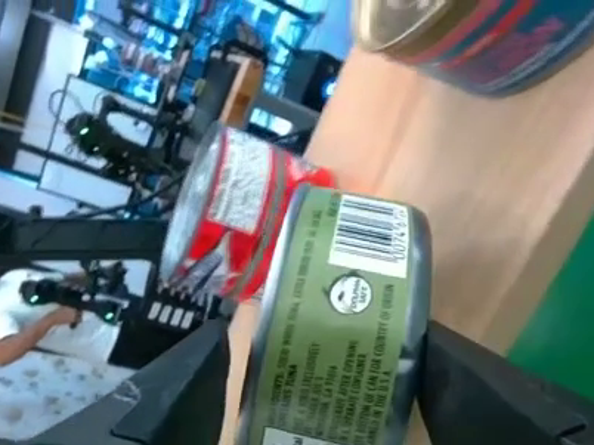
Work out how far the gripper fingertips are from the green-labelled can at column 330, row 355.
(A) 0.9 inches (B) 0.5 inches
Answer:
B
